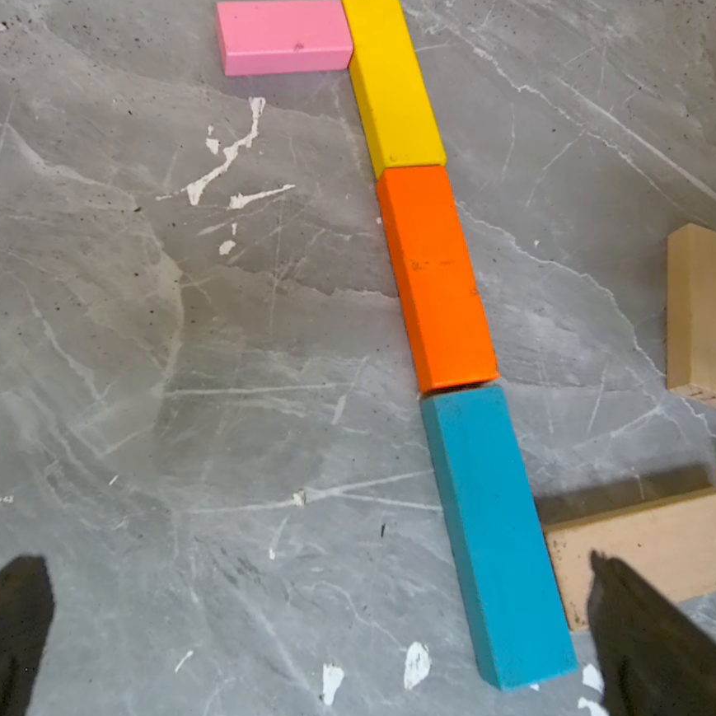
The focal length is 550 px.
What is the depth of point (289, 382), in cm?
21.2
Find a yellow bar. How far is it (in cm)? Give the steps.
Pixel: (383, 70)
Edges: (355, 90), (420, 73)
Apparent size = √((420 − 355)² + (90 − 73)²) = 67 px
Actual size ≈ 3.2 cm
Depth = focal length × actual size ÷ apparent size = 550 × 3.2 ÷ 67 = 26.3 cm
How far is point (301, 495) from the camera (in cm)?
19.9
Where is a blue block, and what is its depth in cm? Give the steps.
Pixel: (521, 636)
Edges: (452, 547), (540, 525)
Apparent size = √((540 − 452)² + (547 − 525)²) = 91 px
Actual size ≈ 3.2 cm
Depth = focal length × actual size ÷ apparent size = 550 × 3.2 ÷ 91 = 19.3 cm
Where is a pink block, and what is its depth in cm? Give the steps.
Pixel: (279, 35)
Edges: (219, 39), (350, 32)
Apparent size = √((350 − 219)² + (39 − 32)²) = 131 px
Actual size ≈ 6.1 cm
Depth = focal length × actual size ÷ apparent size = 550 × 6.1 ÷ 131 = 25.6 cm
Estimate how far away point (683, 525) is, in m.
0.207
